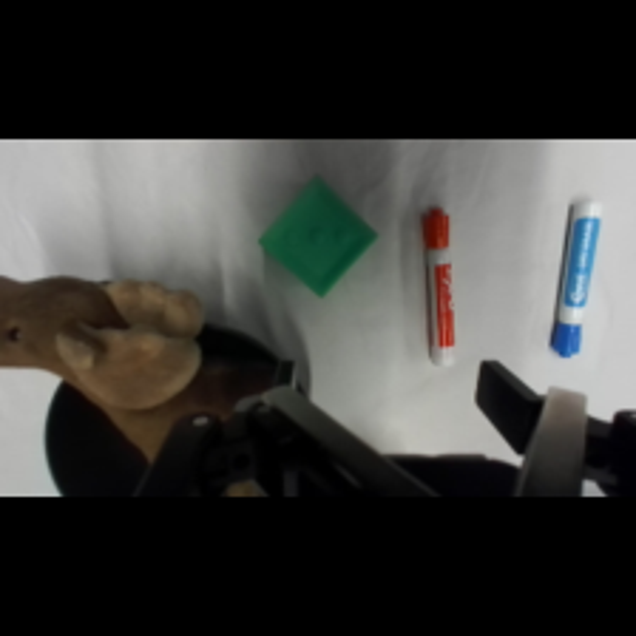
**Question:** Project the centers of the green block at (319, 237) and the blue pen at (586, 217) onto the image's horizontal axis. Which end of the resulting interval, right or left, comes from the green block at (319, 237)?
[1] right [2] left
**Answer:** [2] left

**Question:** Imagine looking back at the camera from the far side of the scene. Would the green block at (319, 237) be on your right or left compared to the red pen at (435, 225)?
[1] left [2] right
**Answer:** [2] right

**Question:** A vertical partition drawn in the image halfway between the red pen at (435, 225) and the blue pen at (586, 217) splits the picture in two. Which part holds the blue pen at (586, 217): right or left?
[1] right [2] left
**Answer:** [1] right

